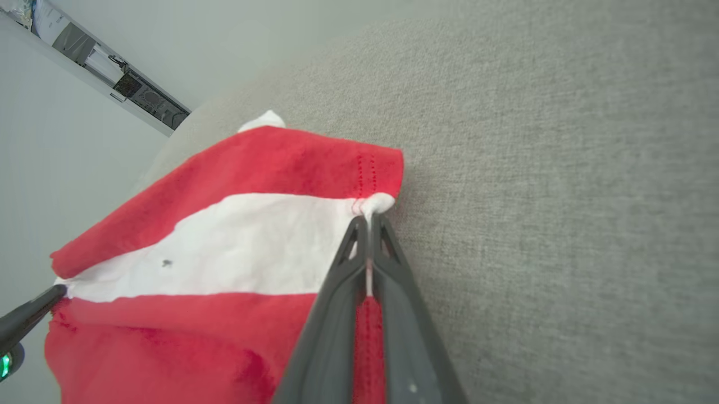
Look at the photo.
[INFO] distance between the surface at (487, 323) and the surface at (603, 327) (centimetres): 3
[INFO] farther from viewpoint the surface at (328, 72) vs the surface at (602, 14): surface at (328, 72)
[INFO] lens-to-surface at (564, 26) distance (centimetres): 13
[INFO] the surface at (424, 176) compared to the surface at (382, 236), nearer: surface at (382, 236)
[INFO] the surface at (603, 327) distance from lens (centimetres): 7
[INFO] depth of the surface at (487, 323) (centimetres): 9
